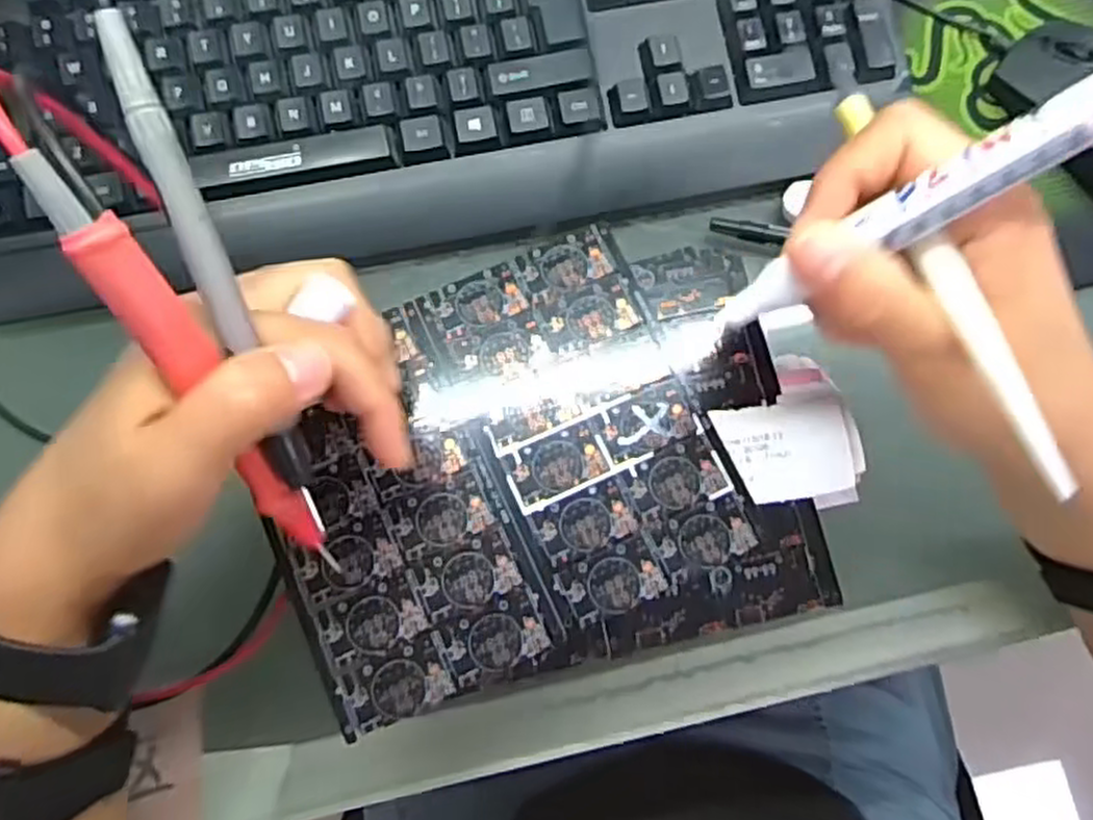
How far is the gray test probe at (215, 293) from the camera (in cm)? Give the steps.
Opposite edges: (103, 9), (321, 531)
Real size ≈ 15.2 cm
Size in pixels = √((321 − 103)² + (531 − 9)²) = 566 px
Focal length ≈ 800 px
Depth = focal length × real size / size in pixels = 800 × 15.2 / 566 = 21.5 cm
